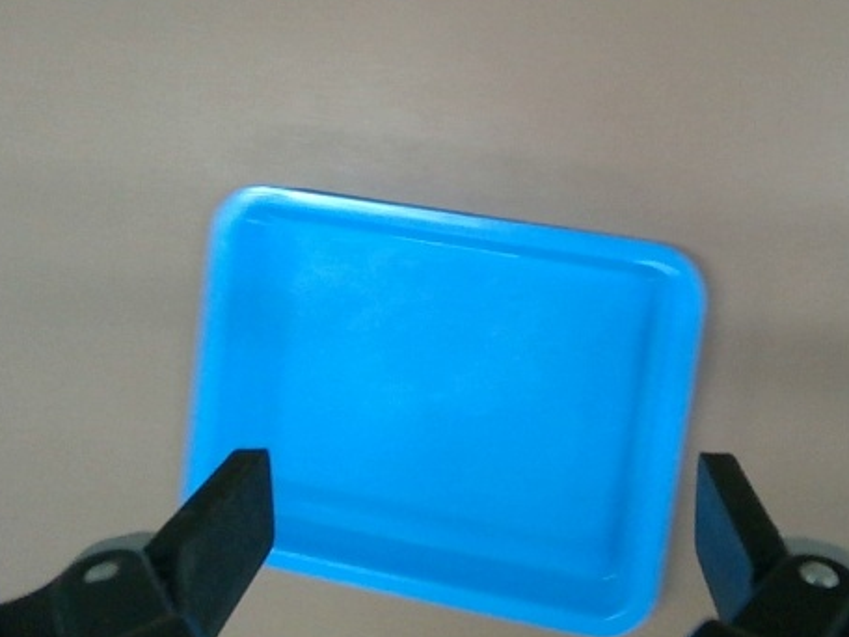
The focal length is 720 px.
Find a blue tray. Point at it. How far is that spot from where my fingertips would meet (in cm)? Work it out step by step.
Where the fingertips would meet: at (483, 491), depth ≈ 16.4 cm
Blue tray: at (462, 388), depth ≈ 50.6 cm
Forward = object depth - fingertip depth = 50.6 - 16.4 = 34.2 cm
Right of the fingertips ≈ -3.6 cm
Down from the fingertips ≈ 5.7 cm
Straight-line distance = sqrt(forward^2 + right^2 + down^2) = sqrt(34.2^2 + (-3.6)^2 + 5.7^2) = 34.9 cm
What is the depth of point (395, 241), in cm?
50.7
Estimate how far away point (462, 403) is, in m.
0.506
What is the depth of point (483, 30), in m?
0.496
